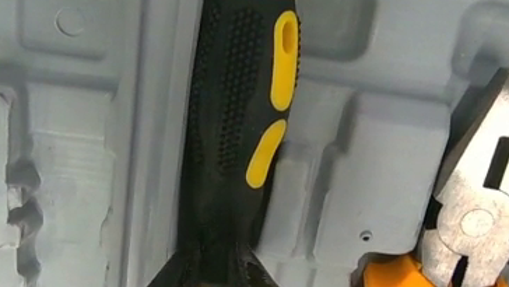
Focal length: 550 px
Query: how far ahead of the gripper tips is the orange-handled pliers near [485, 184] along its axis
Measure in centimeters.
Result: 0.6 cm
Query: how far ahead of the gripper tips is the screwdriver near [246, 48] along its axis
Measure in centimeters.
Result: 2.0 cm
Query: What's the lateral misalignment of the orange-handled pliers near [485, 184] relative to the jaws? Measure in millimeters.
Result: 68 mm right
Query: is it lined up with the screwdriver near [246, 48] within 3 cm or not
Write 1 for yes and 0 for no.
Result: 0
